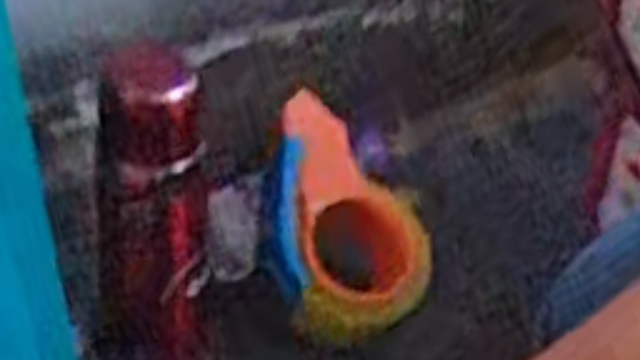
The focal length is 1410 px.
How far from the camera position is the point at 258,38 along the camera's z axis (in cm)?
103.4

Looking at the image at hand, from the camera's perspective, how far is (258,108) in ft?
3.191

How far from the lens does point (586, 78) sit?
1281mm

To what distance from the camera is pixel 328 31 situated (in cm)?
107.6

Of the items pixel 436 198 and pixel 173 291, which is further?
pixel 436 198

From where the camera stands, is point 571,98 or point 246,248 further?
point 571,98

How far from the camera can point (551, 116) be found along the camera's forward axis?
4.096 feet

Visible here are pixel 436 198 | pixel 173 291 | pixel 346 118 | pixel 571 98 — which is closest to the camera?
pixel 173 291

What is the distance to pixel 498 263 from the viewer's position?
1230 mm

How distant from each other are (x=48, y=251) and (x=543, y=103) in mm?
462

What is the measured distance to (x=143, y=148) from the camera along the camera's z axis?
0.861 meters

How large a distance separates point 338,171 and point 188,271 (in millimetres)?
169

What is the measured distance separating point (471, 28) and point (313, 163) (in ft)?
0.744

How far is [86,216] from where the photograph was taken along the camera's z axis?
1.031m

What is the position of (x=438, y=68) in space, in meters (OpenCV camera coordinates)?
(0.096, -0.090, 1.143)

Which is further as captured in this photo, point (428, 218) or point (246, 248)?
point (428, 218)

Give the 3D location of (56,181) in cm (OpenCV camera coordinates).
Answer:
(-18.8, 0.1, 102.2)

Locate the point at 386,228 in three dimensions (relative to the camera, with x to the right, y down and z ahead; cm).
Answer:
(5.2, 3.8, 110.7)

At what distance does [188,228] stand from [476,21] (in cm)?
38.5

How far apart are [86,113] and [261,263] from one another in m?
0.173

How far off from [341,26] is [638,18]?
1.243ft

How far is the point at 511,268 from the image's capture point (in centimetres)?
124.8

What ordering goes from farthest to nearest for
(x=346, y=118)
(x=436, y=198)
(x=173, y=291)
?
(x=436, y=198) → (x=346, y=118) → (x=173, y=291)
